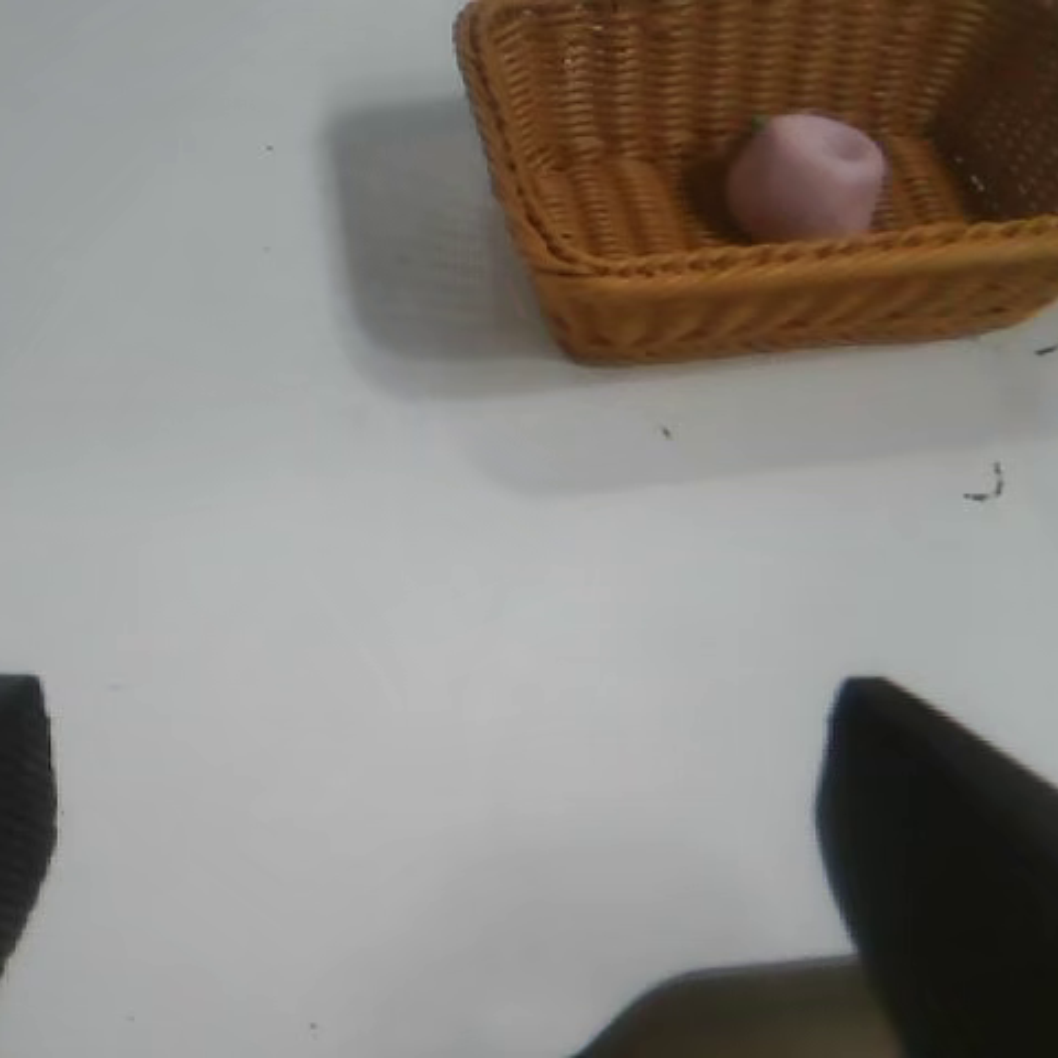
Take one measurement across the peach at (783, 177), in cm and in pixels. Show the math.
Actual size ~ 6.3 cm
Edge pixels: (726, 177), (887, 177)
Size in pixels = 887 - 726 = 161 px
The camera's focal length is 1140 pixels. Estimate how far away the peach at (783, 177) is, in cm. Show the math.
Distance = focal length * actual size / size in pixels = 1140 * 6.3 / 161 = 44.6 cm
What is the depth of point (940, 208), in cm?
49.0
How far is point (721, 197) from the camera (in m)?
0.492
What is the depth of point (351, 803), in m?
0.336
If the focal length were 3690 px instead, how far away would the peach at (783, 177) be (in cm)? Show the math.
Distance = focal length * actual size / size in pixels = 3690 * 6.3 / 161 = 144.4 cm
